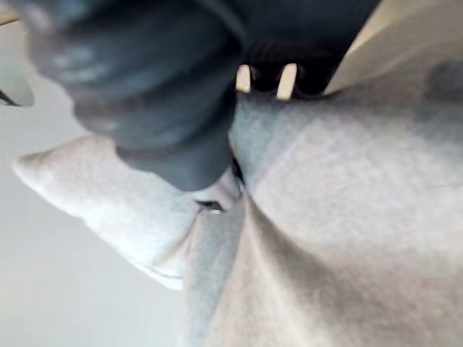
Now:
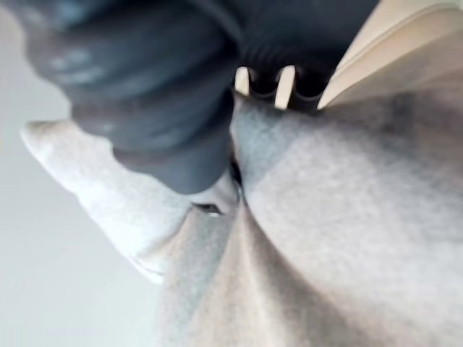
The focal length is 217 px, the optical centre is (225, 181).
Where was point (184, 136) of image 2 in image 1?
on the gripper
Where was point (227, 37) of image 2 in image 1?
on the gripper
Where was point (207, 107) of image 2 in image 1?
on the gripper
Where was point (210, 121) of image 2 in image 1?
on the gripper
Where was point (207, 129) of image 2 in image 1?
on the gripper
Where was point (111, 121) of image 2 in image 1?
on the gripper
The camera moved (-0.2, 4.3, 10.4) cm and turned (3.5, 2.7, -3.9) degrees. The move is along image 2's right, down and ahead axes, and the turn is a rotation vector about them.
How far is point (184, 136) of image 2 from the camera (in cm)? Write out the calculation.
In image 1: it moves with the camera, so can't triangulate
Depth by eye ≈ 6.3 cm
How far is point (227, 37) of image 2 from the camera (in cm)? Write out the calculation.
In image 1: it moves with the camera, so can't triangulate
Depth by eye ≈ 5.8 cm
